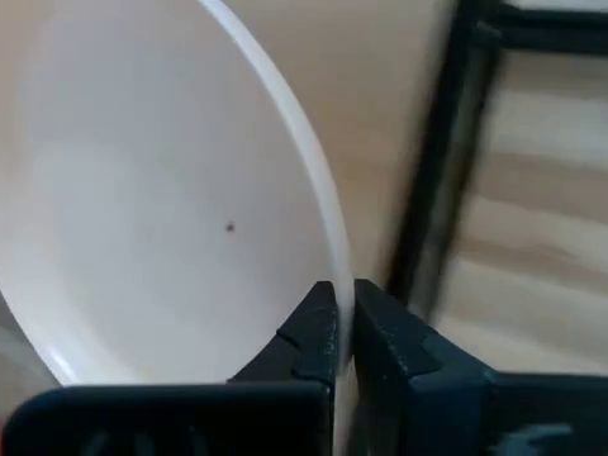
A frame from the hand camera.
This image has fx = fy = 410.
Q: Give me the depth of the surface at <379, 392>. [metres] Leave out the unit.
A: 0.074
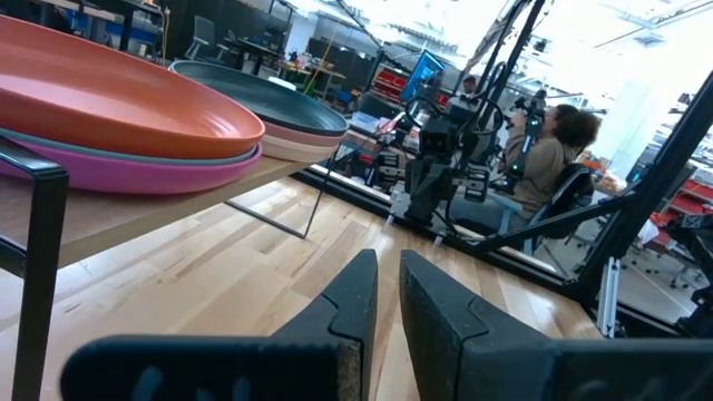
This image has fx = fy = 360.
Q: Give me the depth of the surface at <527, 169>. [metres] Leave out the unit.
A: 1.980
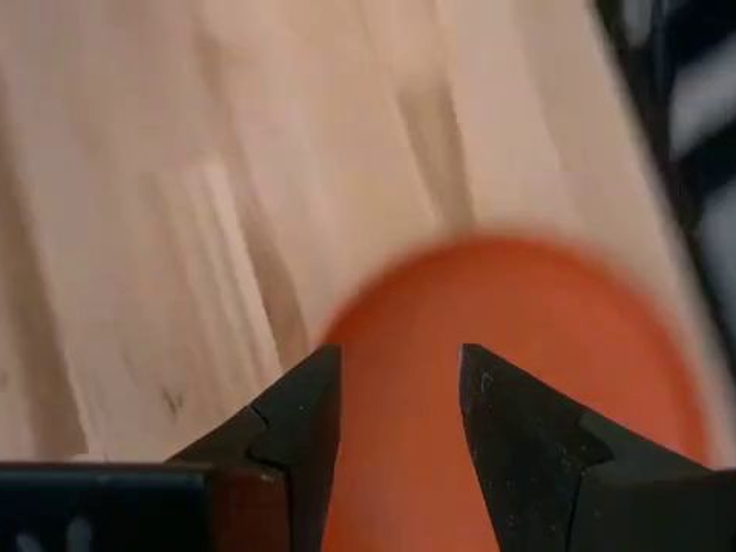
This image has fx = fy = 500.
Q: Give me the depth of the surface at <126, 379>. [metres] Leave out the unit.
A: 0.227
